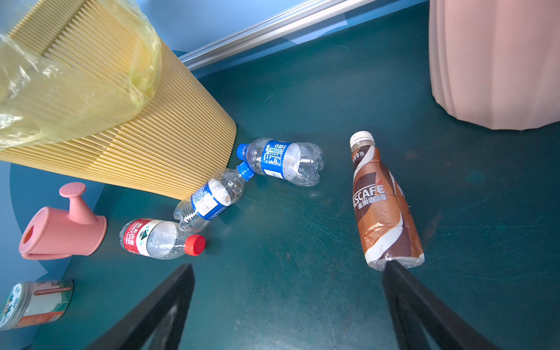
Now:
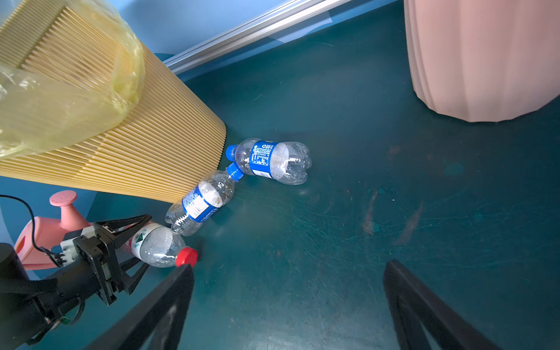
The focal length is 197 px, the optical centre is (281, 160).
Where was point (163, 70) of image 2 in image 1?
[178, 66]
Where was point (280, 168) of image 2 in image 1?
[293, 169]
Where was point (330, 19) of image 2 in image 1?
[345, 22]
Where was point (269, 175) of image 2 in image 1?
[280, 175]
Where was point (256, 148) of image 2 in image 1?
[268, 148]
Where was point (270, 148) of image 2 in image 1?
[283, 148]
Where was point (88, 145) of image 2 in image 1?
[104, 136]
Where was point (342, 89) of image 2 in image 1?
[357, 92]
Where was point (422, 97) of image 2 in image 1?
[442, 102]
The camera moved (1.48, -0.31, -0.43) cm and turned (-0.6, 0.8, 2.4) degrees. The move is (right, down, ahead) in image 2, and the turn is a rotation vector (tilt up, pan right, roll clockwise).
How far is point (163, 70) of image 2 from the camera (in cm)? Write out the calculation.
In image 1: (178, 66)
Lens distortion: small, but non-square pixels can throw off triangulation
Depth ≈ 31.2 cm
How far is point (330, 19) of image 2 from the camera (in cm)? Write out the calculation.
In image 1: (345, 22)
Lens distortion: small, but non-square pixels can throw off triangulation
Depth ≈ 42.5 cm
